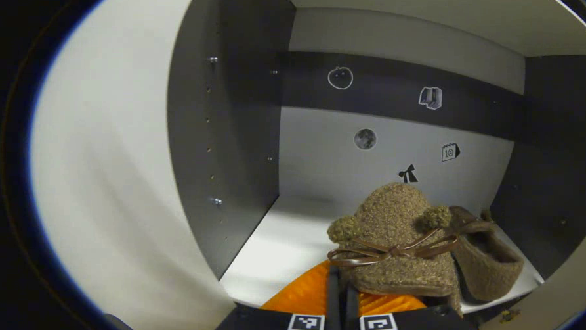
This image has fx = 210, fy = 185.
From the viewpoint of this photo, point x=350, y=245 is 4.8 inches away.
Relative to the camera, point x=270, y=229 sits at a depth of 13.4 inches.
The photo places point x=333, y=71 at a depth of 12.4 inches.
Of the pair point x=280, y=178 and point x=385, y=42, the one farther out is point x=280, y=178.
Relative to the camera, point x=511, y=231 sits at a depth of 8.5 inches.
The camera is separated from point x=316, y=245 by 11.9 inches.
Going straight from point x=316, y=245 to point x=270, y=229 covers 3.3 inches.
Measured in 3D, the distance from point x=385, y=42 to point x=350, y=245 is 13.6 inches.
